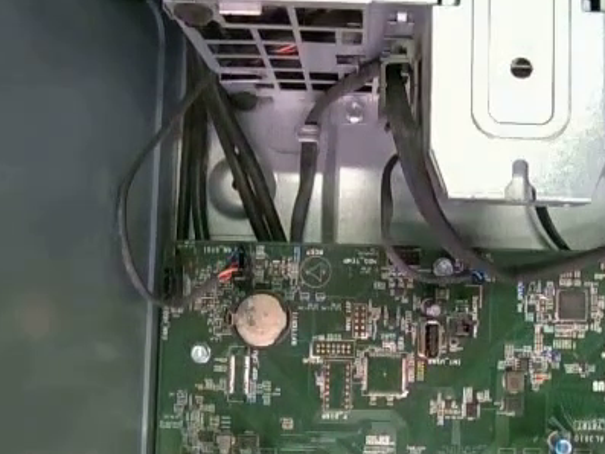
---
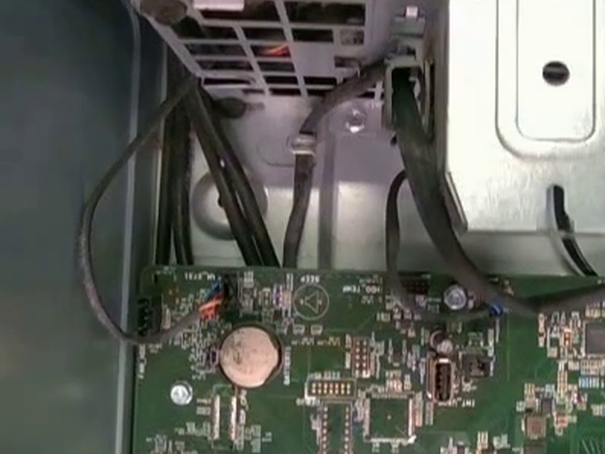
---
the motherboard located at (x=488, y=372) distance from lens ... 20 centimeters.
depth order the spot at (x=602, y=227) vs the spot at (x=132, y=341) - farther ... The spot at (x=132, y=341).
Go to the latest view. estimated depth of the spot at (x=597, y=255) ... 22 centimeters.
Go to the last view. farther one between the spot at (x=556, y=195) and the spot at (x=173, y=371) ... The spot at (x=173, y=371).
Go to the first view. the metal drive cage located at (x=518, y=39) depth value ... 16 centimeters.
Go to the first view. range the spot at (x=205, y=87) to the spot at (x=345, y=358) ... 12 centimeters.
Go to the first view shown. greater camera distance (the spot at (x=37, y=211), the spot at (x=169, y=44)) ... The spot at (x=169, y=44).
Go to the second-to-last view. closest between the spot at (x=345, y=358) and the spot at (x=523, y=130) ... The spot at (x=523, y=130).
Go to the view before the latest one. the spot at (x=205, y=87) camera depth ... 25 centimeters.
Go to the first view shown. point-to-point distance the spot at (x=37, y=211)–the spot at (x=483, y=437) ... 18 centimeters.
